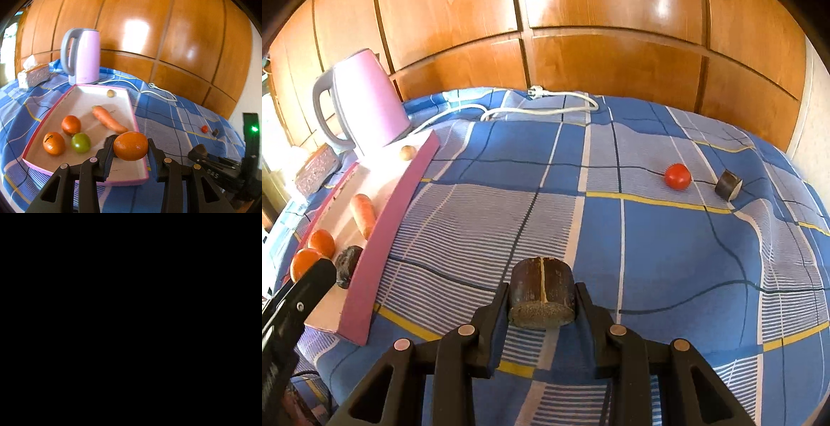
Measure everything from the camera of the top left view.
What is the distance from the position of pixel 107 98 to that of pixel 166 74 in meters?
0.37

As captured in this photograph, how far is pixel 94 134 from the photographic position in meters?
0.19

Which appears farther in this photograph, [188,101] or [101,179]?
[188,101]

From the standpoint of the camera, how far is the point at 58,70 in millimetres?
512

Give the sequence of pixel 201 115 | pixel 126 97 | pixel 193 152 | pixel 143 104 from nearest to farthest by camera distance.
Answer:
pixel 193 152, pixel 126 97, pixel 143 104, pixel 201 115

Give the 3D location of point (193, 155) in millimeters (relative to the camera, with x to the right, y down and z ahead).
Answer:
(126, 83, 161)

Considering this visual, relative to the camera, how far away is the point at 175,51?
42.7 centimetres

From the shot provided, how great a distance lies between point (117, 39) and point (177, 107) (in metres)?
0.46

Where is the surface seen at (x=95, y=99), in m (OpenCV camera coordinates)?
(-0.109, -0.046, 0.301)

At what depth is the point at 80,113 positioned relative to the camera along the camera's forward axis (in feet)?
0.76

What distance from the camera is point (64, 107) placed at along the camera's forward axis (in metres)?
0.23

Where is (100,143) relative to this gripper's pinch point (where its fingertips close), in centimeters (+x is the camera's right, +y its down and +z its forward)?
(-5.5, 2.0, 4.3)

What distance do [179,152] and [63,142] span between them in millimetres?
237

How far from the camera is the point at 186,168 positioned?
0.07 meters

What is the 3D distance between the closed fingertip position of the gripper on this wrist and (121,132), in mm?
65

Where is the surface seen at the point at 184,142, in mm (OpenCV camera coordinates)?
(144, 77, 233)

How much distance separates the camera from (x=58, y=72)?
1.589 ft

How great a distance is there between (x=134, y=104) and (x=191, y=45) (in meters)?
0.48

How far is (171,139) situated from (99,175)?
0.22m

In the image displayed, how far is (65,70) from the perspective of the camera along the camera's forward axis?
28.2 centimetres

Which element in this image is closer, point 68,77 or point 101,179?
point 101,179

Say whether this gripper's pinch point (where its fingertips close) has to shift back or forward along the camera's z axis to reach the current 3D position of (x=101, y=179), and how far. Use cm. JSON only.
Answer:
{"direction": "back", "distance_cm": 7.0}

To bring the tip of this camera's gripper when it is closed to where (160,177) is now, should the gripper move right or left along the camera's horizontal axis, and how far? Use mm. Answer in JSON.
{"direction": "right", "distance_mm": 22}

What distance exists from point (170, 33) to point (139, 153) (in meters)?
0.58

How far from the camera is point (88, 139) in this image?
151 mm

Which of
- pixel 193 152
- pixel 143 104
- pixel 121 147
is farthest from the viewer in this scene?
pixel 143 104
